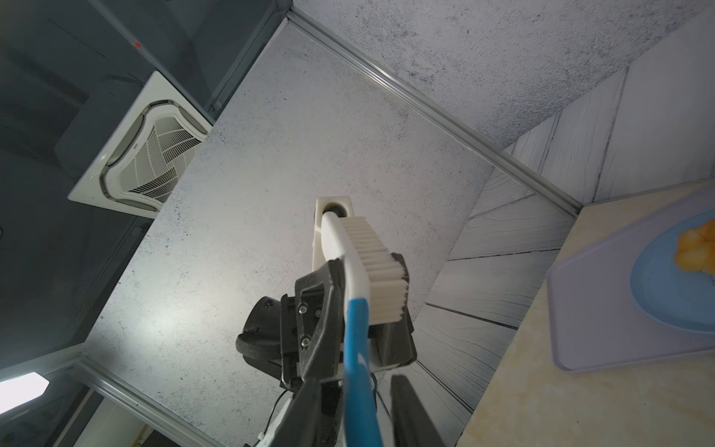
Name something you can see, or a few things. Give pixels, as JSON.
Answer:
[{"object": "brush", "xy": [381, 279]}]

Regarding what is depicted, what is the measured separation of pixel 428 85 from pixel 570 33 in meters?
0.310

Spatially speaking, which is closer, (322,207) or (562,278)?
(322,207)

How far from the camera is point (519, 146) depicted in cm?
66.4

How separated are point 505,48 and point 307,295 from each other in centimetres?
60.9

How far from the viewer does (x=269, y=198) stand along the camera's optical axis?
2.223 ft

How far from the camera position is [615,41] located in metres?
0.402

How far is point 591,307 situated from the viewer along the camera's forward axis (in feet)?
1.569

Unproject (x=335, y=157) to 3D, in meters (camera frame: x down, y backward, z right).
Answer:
(-0.200, -0.692, -0.051)

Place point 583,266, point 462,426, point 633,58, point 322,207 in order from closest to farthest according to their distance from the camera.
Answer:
point 322,207 → point 633,58 → point 583,266 → point 462,426

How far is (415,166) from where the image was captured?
27.71 inches

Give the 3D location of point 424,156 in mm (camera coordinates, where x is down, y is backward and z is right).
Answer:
(-208, -704, 199)

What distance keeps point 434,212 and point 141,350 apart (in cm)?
85.5

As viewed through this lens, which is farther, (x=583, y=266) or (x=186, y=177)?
(x=186, y=177)

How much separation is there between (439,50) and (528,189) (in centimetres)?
40.6

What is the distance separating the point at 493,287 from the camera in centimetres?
68.7

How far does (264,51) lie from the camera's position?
67.8 cm

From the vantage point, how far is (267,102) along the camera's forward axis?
0.680 meters
